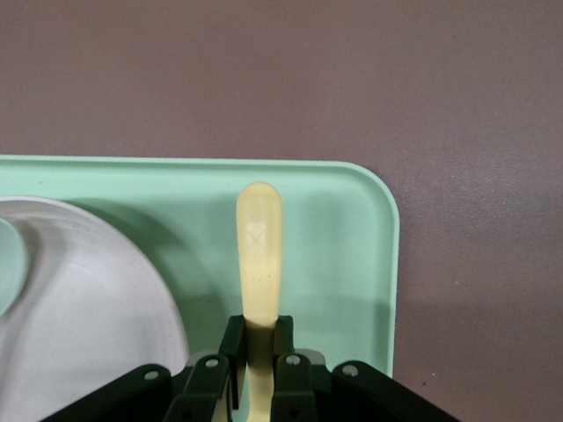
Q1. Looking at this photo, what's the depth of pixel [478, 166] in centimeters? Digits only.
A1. 19.4

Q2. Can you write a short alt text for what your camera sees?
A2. A black robot gripper holds a pale yellow handle over a mint green tray with a whitish round plate on it.

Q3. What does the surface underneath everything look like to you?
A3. It is a plain, smooth brown surface, like a tabletop.

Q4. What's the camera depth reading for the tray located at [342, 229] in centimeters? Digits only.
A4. 19.9

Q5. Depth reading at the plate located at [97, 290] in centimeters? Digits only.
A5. 21.3

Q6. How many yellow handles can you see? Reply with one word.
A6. One

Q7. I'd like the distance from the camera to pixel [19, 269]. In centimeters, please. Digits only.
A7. 20.3

